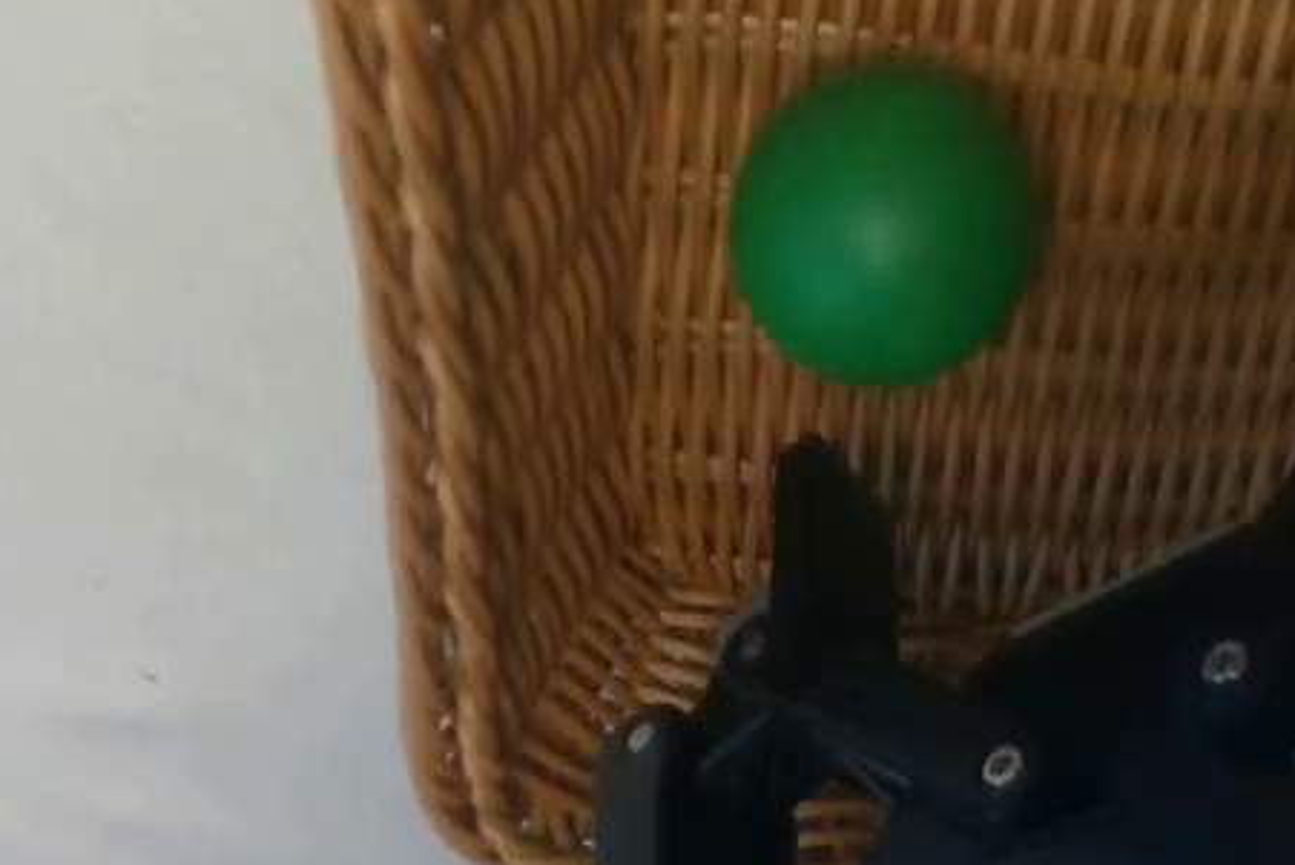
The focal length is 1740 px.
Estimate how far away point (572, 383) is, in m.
0.268
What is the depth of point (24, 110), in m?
0.277
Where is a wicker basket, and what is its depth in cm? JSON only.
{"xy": [521, 556], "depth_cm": 27.0}
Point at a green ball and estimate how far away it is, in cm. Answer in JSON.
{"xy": [885, 222], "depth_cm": 23.7}
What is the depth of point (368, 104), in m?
0.201
